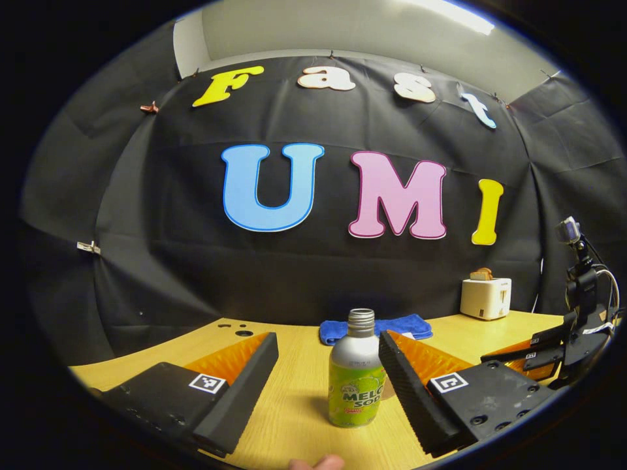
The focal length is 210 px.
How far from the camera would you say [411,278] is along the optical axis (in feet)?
2.06

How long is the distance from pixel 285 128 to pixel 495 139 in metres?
0.99

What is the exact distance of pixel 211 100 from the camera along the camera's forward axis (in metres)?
0.58

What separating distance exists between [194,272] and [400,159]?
0.77 metres

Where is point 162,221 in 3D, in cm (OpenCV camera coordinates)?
(-50.0, -5.2, 56.3)

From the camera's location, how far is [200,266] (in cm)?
58.2

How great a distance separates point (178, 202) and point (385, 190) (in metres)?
0.64

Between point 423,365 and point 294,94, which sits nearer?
point 423,365

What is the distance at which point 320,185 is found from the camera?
580mm

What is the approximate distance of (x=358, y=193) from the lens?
23.14 inches

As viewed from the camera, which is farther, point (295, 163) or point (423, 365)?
point (295, 163)

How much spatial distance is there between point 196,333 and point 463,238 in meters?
0.94

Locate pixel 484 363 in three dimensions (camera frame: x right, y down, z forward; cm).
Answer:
(7.6, 6.7, 5.2)

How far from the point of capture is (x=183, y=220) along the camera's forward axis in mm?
566

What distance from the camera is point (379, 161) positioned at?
0.58 metres

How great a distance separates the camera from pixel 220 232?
0.57 metres

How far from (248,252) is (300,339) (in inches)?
12.21

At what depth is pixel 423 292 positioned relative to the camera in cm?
63.6

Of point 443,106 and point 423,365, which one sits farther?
point 443,106

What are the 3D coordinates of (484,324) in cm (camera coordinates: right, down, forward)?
(56.5, 34.4, 46.7)

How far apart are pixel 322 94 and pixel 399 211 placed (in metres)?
0.55
